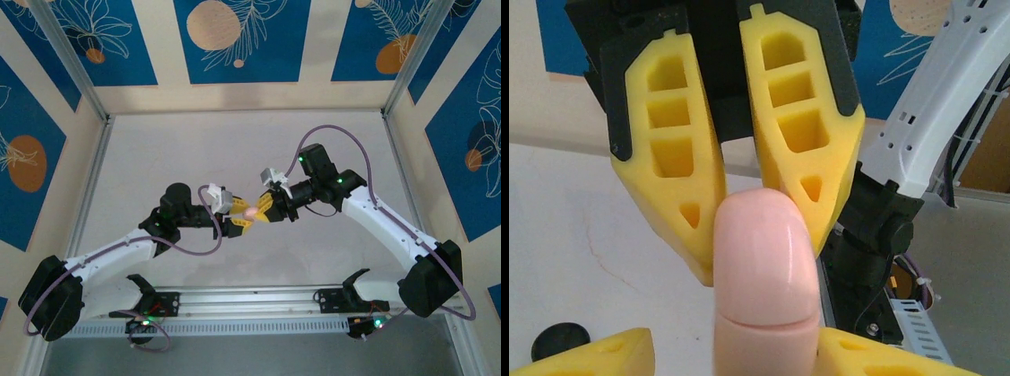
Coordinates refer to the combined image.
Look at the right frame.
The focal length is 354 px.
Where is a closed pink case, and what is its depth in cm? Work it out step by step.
Pixel: (761, 306)
Endpoints: (715, 301), (820, 302)
Size in pixels = √((820 − 715)² + (302 − 301)²) = 105 px
Real size ≈ 2.0 cm
Depth = focal length × real size / size in pixels = 354 × 2.0 / 105 = 6.7 cm
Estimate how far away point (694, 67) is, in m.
0.094
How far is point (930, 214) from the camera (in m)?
0.625
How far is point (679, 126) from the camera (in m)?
0.090
